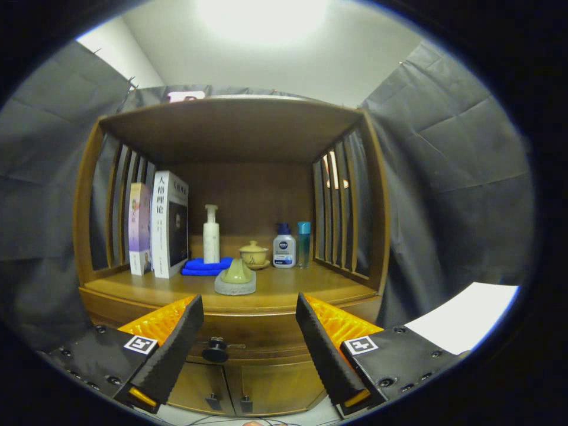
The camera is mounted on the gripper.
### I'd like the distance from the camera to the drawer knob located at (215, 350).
The depth is 17.8 cm.

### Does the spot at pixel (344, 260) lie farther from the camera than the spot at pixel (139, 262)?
yes

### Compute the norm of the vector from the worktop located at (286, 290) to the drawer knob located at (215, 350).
About 17.7 cm.

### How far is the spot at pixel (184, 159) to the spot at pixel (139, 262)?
That's roughly 37.1 cm.

